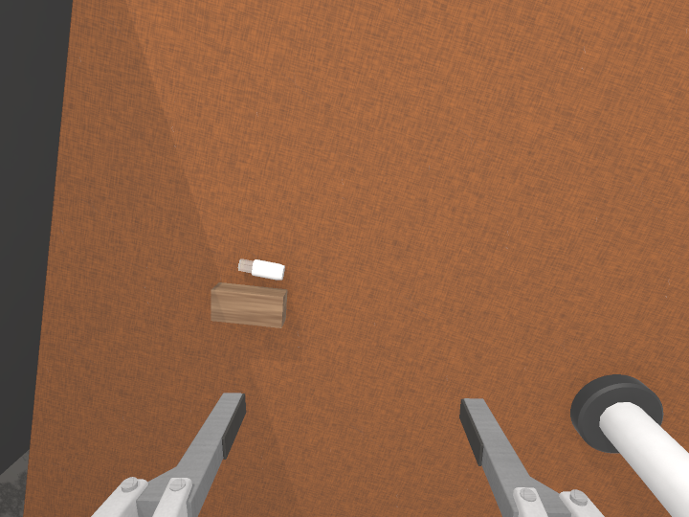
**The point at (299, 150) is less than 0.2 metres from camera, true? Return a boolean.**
false

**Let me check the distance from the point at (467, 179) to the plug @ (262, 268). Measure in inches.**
Close to 8.9 inches.

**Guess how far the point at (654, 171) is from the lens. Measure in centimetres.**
Its depth is about 38.6 centimetres.

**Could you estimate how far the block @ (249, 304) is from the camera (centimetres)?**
I'd say 41.7 centimetres.

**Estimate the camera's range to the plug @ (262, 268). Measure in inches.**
It's 16.4 inches away.

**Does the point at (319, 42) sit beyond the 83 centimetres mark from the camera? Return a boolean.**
false

